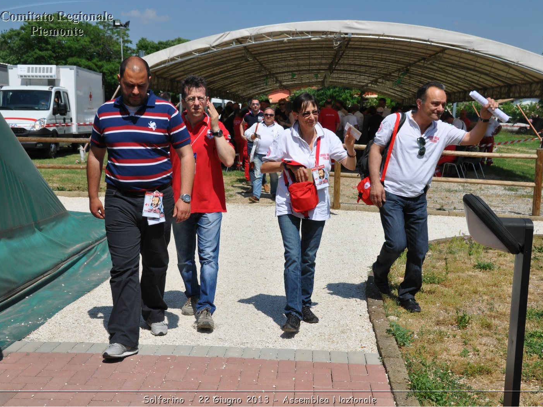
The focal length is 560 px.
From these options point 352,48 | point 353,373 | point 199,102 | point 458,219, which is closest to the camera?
point 353,373

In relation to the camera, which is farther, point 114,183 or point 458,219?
point 458,219

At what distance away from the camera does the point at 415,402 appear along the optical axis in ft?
11.1

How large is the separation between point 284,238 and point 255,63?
60.4 ft

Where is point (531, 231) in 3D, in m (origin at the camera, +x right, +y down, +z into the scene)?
(1.05, 0.11, 2.27)

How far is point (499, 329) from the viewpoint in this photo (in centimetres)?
470

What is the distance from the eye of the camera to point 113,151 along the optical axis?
154 inches

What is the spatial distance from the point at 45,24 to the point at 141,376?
38.8 m

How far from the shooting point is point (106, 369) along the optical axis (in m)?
3.71

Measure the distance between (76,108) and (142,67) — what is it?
1929 centimetres

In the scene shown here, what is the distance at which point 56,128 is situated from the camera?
773 inches

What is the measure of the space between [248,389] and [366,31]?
11.9m

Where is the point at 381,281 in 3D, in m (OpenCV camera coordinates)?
(1.08, 0.76, 5.46)

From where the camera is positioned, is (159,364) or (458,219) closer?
(159,364)

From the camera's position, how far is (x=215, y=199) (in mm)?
4570

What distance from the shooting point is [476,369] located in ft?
12.7

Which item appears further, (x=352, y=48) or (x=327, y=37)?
(x=352, y=48)

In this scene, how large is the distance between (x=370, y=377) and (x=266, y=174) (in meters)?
9.80

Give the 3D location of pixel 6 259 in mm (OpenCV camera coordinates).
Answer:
(-2541, 539, 5288)

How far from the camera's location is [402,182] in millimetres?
4845

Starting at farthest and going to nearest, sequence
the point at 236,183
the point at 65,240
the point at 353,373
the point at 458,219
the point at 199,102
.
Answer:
the point at 236,183, the point at 458,219, the point at 65,240, the point at 199,102, the point at 353,373

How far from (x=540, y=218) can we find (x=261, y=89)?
25.5m

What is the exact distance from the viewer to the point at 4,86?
1966 centimetres
